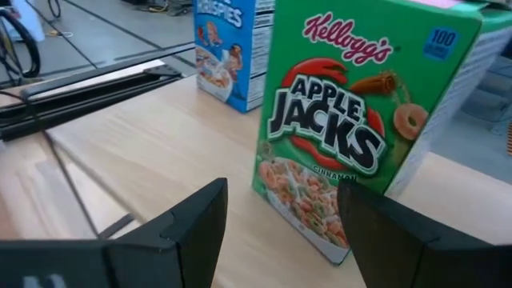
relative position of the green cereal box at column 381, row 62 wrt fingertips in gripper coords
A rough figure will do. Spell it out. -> three centimetres to the right, five centimetres up, one centimetre back
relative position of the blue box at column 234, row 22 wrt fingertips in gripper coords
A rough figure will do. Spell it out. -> three centimetres to the left, eight centimetres up, thirteen centimetres forward
